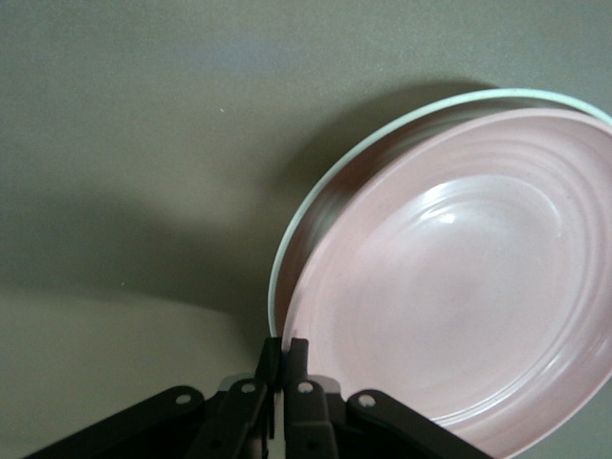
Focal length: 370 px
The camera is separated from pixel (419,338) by 20.0 cm.
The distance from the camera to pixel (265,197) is 17.1 cm.
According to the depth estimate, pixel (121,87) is 14.4 cm from the camera.
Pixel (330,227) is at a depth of 16.1 cm.
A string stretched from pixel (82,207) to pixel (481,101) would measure 18.2 cm.
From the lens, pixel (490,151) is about 15.7 cm away.
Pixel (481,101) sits 16.3 cm from the camera.
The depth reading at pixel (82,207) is 16.2 cm.
